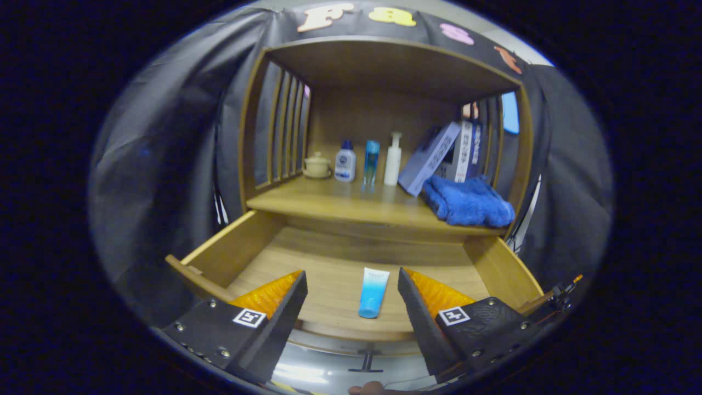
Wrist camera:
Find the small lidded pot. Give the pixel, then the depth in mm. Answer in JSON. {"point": [318, 164], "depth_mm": 585}
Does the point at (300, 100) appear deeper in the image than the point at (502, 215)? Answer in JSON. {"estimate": true}
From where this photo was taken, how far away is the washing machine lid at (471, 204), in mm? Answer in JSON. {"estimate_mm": null}
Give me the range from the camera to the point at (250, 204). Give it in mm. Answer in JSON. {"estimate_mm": 333}
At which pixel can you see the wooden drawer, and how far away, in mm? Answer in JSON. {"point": [230, 249], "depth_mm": 256}
